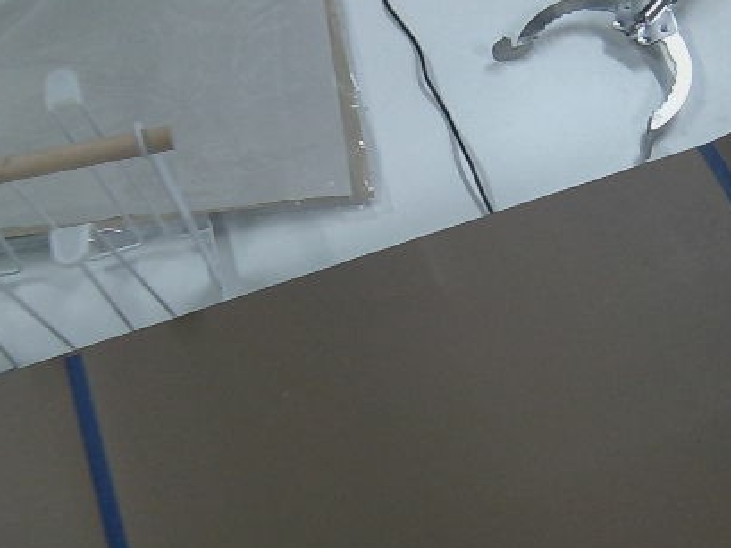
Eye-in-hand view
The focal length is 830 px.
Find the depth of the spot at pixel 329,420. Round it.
Approximately 43 cm
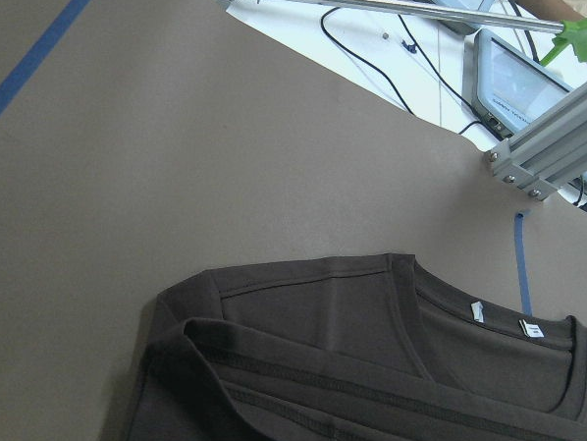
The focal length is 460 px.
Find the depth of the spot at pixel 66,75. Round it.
Approximately 28 cm
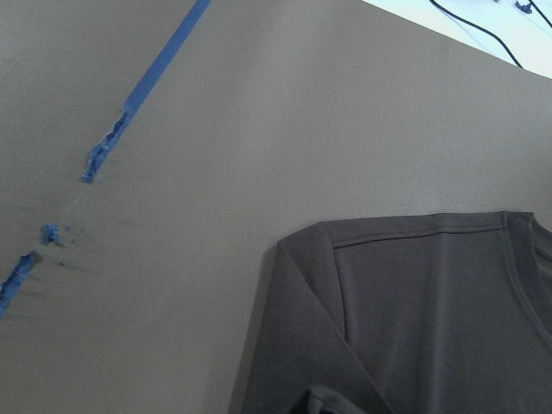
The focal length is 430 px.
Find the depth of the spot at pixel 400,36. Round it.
Approximately 37 cm
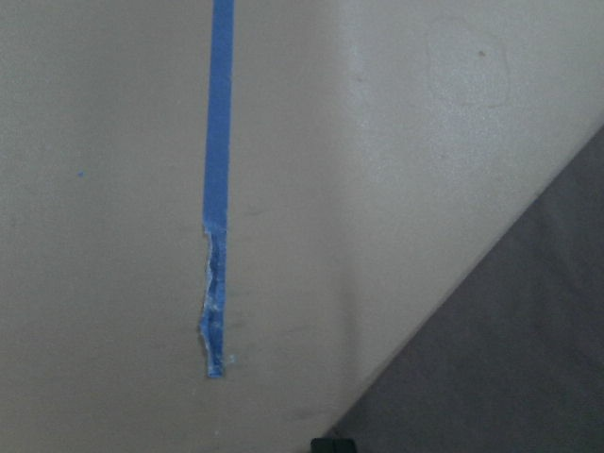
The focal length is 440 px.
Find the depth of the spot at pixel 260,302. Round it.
Approximately 17 cm
